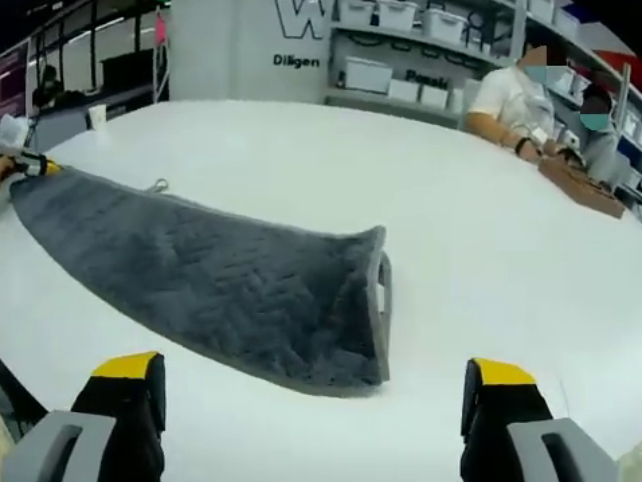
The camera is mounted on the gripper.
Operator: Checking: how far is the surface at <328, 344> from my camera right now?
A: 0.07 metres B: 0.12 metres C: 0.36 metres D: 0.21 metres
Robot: D
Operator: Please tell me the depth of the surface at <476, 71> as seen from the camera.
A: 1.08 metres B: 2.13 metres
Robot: B
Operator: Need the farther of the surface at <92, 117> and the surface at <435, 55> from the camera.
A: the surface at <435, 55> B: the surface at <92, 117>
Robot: A
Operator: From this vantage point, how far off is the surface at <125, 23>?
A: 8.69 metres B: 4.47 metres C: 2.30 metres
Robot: C
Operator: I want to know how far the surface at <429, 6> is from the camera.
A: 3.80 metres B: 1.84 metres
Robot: B
